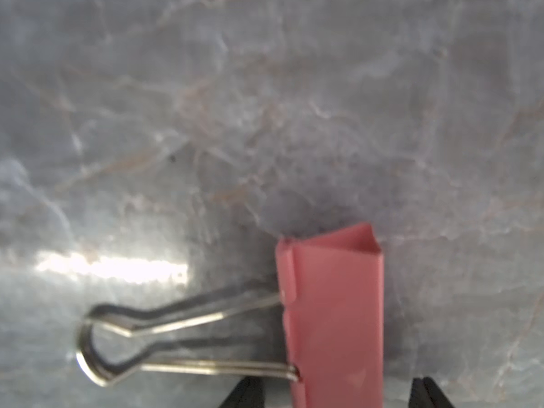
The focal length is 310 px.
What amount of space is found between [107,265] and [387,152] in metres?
0.075

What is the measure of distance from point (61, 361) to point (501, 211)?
12.9 centimetres

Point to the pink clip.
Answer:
(336,327)

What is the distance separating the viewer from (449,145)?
0.076 metres

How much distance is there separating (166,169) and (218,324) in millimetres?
41

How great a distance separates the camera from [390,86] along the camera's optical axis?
73 mm

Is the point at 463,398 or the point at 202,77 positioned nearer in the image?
the point at 202,77

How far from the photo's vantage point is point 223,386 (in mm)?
94

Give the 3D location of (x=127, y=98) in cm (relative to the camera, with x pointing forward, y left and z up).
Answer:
(7.5, 3.0, 2.1)

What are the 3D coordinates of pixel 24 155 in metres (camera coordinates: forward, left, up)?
(0.079, 0.051, 0.009)

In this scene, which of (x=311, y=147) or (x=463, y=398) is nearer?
(x=311, y=147)

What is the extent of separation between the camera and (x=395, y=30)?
7.0 centimetres

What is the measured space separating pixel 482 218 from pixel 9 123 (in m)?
0.117

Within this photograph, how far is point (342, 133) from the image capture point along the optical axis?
76 mm

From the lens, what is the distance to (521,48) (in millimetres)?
69

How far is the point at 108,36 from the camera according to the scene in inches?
2.85

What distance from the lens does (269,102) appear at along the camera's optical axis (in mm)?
74
